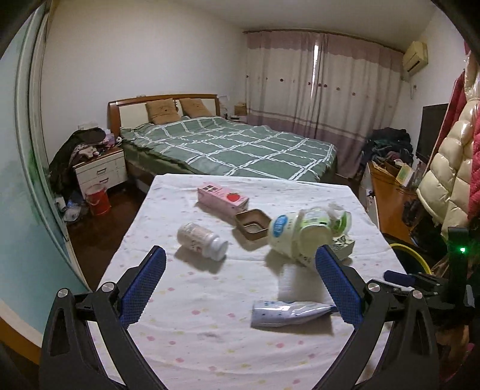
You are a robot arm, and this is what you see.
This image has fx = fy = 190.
Question: I'm curious how long the white bottle at (192, 236) is.
Answer: Roughly 9.1 centimeters.

Question: For a two-finger grasp, how wide is the white bottle at (192, 236)?
Answer: Roughly 4.4 centimeters.

Question: In terms of distance to the camera, which is greater: the toothpaste tube at (267, 313) or the white bottle at (192, 236)?
Answer: The white bottle.

Question: Measure the toothpaste tube at (267, 313) to the white bottle at (192, 236), straight line.
Answer: Roughly 17.3 centimeters.

